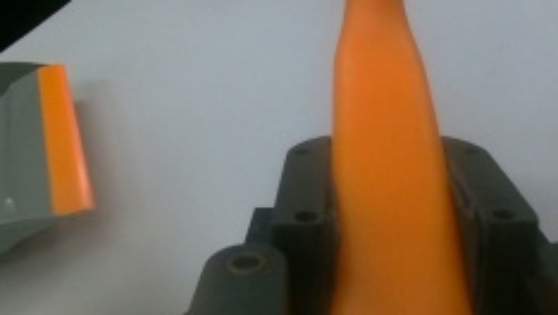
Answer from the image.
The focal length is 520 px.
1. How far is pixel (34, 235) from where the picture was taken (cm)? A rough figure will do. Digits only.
29
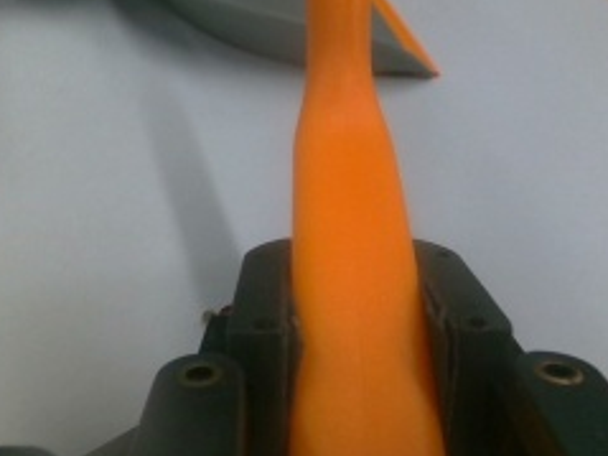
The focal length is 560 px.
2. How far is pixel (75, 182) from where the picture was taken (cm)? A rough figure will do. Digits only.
20
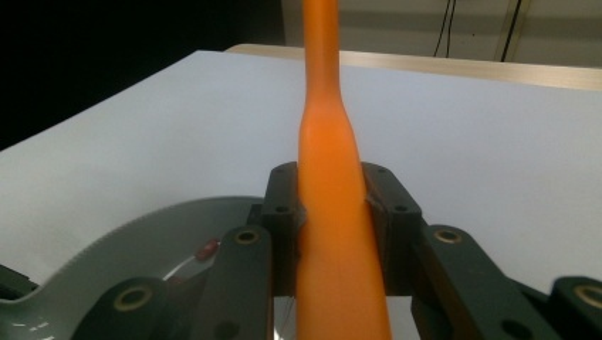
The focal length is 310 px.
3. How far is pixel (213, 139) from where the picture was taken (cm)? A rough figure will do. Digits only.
32
